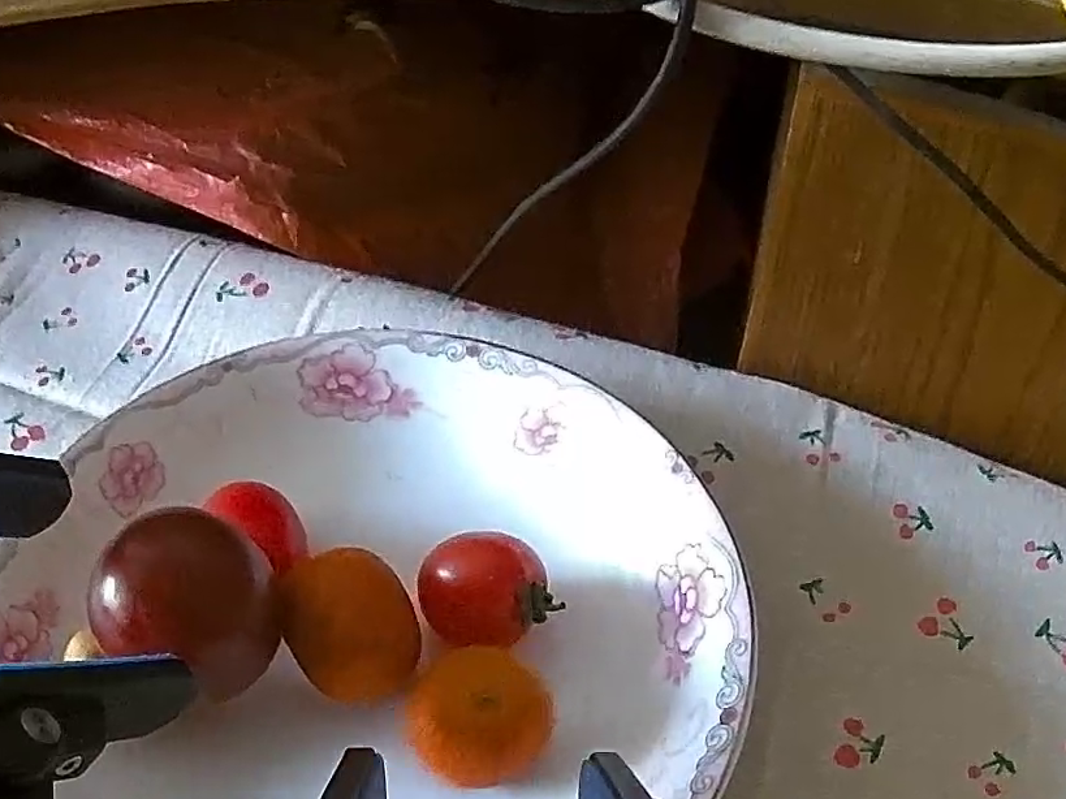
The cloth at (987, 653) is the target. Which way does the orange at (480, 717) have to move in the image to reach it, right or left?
Right.
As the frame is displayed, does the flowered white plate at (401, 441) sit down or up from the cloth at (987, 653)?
Up.
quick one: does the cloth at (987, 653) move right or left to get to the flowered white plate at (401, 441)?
Left.
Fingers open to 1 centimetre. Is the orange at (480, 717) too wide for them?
Yes.
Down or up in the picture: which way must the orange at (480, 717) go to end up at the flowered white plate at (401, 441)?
Up.
